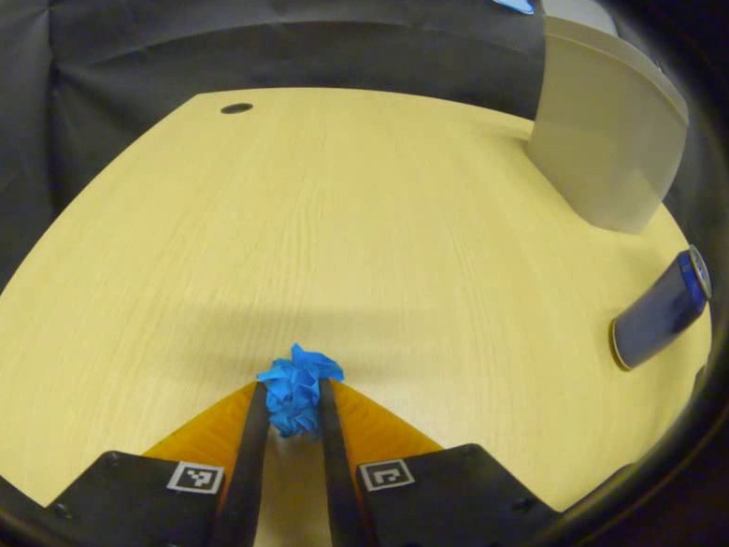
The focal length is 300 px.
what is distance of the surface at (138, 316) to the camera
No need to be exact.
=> 15 centimeters
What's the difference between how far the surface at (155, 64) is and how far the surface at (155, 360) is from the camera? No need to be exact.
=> 21 centimeters
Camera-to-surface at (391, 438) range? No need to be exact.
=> 9 centimeters
